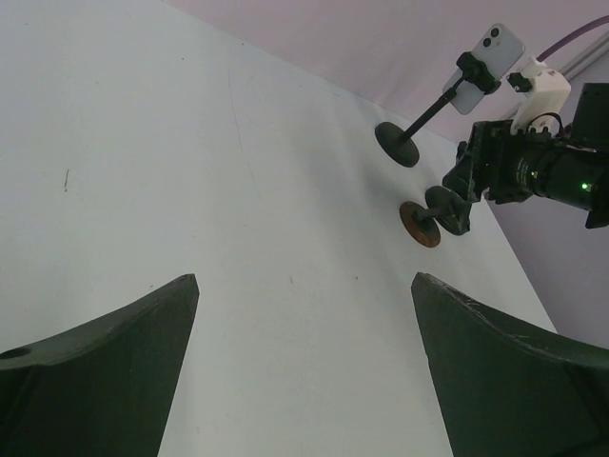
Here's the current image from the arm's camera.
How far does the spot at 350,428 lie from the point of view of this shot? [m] 0.358 m
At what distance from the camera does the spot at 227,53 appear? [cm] 59.6 cm
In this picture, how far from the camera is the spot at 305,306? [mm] 408 mm
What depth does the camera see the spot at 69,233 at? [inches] 12.1 in
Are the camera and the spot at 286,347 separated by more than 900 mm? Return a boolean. false
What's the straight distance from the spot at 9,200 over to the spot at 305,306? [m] 0.283 m
